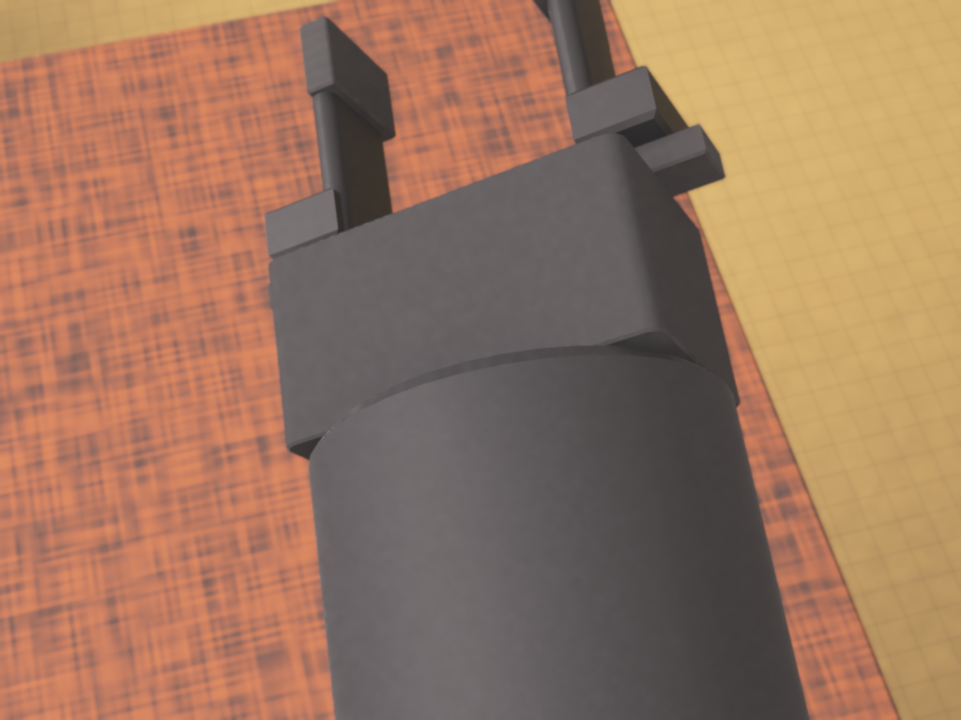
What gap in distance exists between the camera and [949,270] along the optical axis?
4.626 feet

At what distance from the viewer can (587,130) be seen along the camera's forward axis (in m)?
0.242

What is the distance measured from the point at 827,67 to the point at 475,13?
0.996m

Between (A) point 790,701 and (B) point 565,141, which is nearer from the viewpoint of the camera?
(A) point 790,701

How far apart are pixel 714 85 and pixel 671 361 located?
1.352 metres

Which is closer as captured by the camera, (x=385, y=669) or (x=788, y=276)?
(x=385, y=669)

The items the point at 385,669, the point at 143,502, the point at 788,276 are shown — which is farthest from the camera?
the point at 788,276

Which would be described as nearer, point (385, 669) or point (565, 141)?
point (385, 669)

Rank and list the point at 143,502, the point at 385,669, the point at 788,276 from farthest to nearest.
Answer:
the point at 788,276 → the point at 143,502 → the point at 385,669

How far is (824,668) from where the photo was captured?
48.8cm

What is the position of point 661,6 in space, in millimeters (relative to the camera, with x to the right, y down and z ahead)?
(202, -396, 1571)

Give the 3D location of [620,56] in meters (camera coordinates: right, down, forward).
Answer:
(0.062, -0.133, 0.618)

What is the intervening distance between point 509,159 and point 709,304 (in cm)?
34.7

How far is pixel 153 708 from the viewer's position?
477 mm

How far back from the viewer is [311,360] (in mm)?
240

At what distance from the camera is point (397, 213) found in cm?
24.1

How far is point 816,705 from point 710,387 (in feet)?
0.960

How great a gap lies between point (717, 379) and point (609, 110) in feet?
0.166

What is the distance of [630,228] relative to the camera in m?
0.221

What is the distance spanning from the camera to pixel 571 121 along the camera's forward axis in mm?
244

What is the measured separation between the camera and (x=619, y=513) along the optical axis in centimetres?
20.2

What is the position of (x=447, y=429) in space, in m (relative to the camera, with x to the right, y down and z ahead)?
(-0.005, 0.010, 0.209)

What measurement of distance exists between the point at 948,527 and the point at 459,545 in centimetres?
116.4
